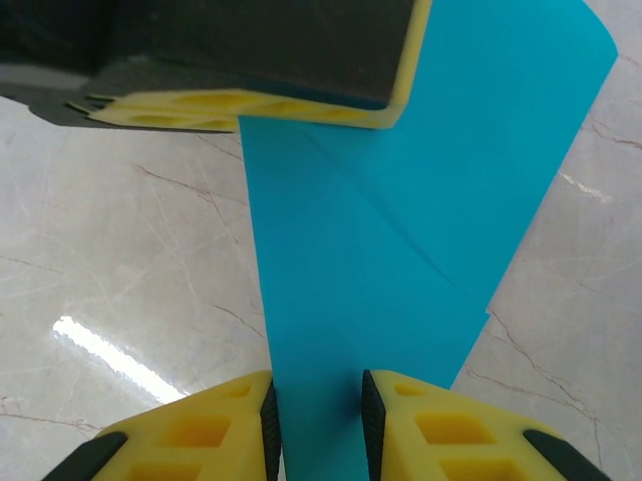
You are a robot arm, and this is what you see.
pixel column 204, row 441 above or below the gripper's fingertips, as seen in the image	Below
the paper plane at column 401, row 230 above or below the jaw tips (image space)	Above
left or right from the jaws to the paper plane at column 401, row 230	Right
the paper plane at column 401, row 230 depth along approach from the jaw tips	0.04 meters
